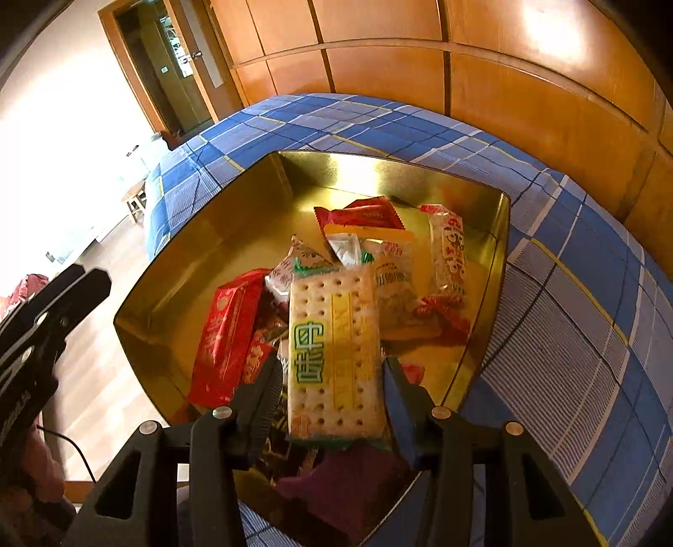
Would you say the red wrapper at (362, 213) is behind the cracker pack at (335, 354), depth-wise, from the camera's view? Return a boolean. true
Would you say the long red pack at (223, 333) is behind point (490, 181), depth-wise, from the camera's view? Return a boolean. false
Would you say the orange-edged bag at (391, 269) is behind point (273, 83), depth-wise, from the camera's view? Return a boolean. false
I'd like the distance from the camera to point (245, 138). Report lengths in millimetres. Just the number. 485
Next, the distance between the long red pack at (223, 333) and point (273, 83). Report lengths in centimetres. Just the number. 107.1
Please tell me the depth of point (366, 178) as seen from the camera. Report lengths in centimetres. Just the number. 25.6
